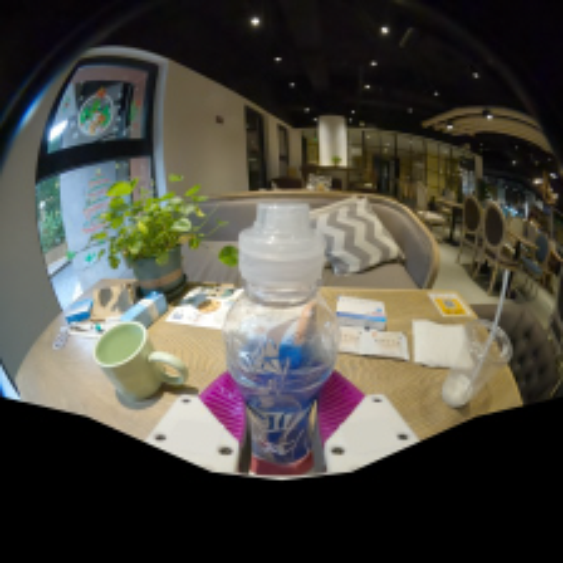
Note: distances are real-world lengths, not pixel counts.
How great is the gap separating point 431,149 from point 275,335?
693.6cm

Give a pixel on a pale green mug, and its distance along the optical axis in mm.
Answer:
(131, 360), 211 mm

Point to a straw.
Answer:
(498, 305)

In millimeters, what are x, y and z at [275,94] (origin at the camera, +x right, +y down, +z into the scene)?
(-164, -3966, 3380)

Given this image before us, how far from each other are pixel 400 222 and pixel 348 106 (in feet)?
14.925

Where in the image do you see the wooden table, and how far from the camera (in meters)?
(378, 378), 0.276 meters

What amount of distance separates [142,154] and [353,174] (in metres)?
4.719

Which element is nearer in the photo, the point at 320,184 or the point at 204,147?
the point at 204,147

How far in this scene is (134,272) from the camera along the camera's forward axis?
437 millimetres

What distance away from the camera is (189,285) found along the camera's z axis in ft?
1.775

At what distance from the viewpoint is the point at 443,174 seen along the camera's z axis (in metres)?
4.380

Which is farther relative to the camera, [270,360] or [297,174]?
[297,174]

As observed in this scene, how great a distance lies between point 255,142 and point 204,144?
191.7 cm

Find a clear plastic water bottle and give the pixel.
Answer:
(282, 327)

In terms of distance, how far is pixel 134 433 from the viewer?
0.179m

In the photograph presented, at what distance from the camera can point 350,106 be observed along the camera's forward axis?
3.661 metres

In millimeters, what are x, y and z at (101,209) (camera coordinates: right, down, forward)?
(-1252, -487, 1051)

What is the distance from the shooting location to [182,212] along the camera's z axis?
1.382 ft

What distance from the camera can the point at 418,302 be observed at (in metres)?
0.434

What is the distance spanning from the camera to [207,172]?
216.2 cm

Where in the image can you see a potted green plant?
(152, 232)

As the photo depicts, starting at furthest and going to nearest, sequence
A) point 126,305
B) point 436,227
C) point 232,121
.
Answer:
point 436,227 → point 232,121 → point 126,305
